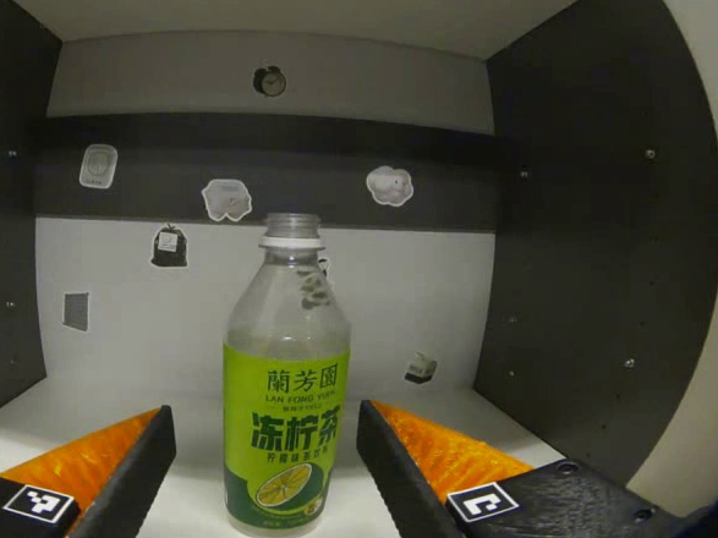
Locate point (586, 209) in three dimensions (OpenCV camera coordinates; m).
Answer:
(0.192, -0.049, 0.282)

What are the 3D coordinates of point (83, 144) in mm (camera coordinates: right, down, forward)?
(-263, -137, 293)

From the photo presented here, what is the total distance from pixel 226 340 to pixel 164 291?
215 mm

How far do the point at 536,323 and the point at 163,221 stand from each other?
0.369m

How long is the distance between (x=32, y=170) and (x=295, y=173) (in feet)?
0.890

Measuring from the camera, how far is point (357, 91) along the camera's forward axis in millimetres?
359

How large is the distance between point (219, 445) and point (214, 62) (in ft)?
1.351

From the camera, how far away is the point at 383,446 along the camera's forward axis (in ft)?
0.451

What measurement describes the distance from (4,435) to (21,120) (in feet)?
1.091

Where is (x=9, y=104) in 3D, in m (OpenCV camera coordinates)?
(-0.299, -0.163, 0.209)

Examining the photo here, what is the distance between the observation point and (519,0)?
0.252 m

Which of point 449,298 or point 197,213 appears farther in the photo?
point 449,298

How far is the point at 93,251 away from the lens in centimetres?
31.4

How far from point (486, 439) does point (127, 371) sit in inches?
14.36

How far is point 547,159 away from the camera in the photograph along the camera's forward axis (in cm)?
32.4

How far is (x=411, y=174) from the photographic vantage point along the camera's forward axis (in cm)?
38.2

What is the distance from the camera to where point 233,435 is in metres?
0.166

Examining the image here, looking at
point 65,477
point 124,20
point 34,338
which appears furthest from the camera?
point 34,338

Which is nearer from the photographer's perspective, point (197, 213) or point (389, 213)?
point (197, 213)

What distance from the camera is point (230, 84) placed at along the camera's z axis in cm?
32.6

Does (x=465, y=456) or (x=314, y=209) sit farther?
(x=314, y=209)

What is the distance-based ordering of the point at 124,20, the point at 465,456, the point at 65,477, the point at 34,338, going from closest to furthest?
the point at 65,477, the point at 465,456, the point at 124,20, the point at 34,338

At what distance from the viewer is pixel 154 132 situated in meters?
0.312
